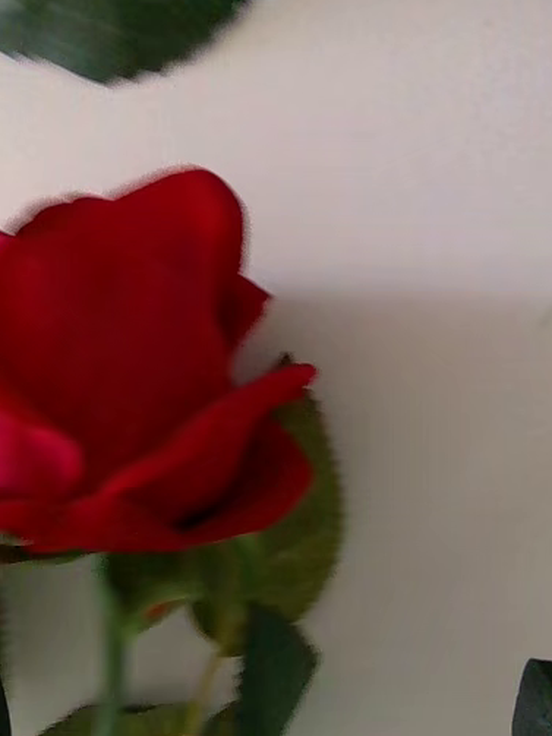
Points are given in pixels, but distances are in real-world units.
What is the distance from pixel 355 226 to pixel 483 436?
5.9 centimetres

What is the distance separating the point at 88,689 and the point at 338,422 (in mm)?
105

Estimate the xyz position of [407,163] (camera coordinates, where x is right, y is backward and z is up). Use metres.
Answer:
(0.031, -0.140, 0.049)

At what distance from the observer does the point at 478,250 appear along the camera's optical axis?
0.451 ft

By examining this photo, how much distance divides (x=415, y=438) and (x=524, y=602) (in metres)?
0.046

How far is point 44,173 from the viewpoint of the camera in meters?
0.156

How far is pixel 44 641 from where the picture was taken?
157 mm

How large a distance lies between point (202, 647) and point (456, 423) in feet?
0.291

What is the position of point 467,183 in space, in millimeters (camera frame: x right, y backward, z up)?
(45, -138, 43)

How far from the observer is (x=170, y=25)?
14.4cm

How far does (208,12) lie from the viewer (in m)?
0.144

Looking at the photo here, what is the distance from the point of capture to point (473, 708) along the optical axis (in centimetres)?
13.8

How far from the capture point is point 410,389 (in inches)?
5.52

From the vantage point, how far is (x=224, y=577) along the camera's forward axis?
0.477 feet

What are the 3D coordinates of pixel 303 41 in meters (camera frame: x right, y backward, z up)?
(0.007, -0.144, 0.080)

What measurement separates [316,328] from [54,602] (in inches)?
4.19

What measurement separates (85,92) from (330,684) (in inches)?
6.61

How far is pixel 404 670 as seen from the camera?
141mm
